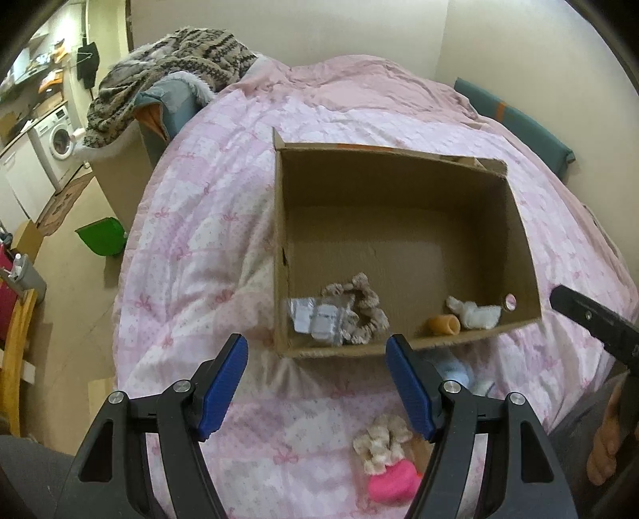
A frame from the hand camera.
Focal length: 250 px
direct distance the orange tube seen at (443, 324)–the cream scrunchie seen at (381, 441):
13.7 cm
spatial distance the beige scrunchie seen at (365, 309) to the light blue plush seen at (455, 371):
12.0 cm
far object the beige scrunchie seen at (365, 309) vs the open cardboard box seen at (399, 159):
the beige scrunchie
dist the open cardboard box seen at (399, 159) to the white sock seen at (475, 313):
19.7 cm
shallower of the orange tube seen at (443, 324) and the light blue plush seen at (455, 371):
the light blue plush
estimated depth of the spot at (461, 180):
24.8 cm
depth to the white sock seen at (475, 313):
24.8 cm
